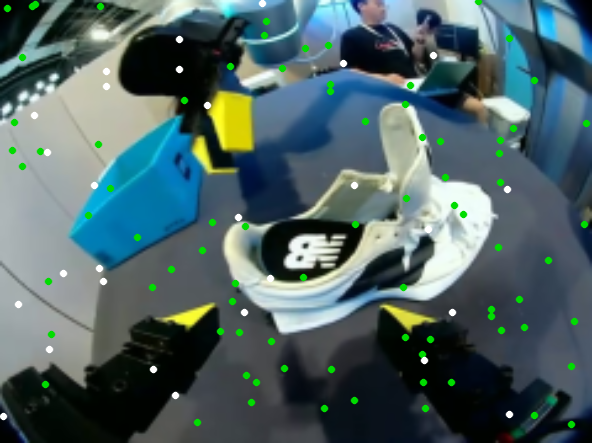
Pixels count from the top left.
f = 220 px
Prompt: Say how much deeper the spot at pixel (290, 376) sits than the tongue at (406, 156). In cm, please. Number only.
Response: 4.5

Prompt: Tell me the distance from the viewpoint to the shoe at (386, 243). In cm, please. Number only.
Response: 14.5

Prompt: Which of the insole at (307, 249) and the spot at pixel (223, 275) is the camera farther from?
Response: spot at pixel (223, 275)

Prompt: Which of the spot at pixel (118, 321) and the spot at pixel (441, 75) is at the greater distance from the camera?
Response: spot at pixel (441, 75)

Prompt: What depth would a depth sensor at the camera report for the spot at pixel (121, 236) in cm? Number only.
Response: 35.2

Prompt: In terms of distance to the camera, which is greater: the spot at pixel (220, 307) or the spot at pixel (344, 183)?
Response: spot at pixel (220, 307)

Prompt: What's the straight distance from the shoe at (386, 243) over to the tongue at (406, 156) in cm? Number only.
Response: 6.4

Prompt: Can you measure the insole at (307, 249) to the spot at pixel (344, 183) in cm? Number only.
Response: 6.3

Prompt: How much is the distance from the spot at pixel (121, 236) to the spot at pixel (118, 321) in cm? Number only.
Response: 16.9

